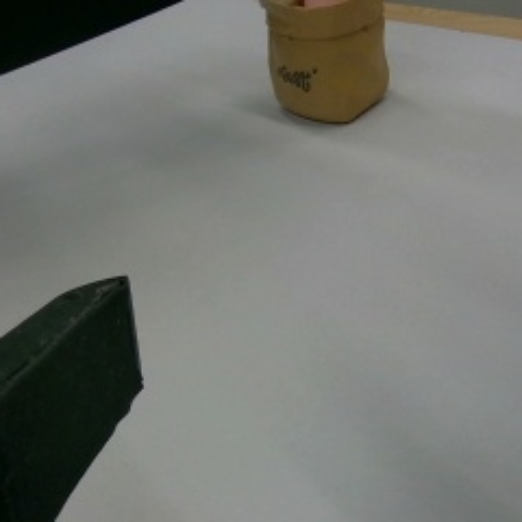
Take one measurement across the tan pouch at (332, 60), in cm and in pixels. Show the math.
Physical size ~ 7.8 cm
Endpoints: (270, 60), (386, 60)
Apparent size = 386 - 270 = 116 px
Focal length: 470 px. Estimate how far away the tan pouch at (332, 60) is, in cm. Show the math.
Depth = focal length * physical size / apparent size = 470 * 7.8 / 116 = 31.6 cm
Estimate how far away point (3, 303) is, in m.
0.245
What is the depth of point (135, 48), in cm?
51.7
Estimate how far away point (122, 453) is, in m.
0.174
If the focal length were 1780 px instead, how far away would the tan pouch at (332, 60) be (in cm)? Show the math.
Depth = focal length * physical size / apparent size = 1780 * 7.8 / 116 = 119.7 cm
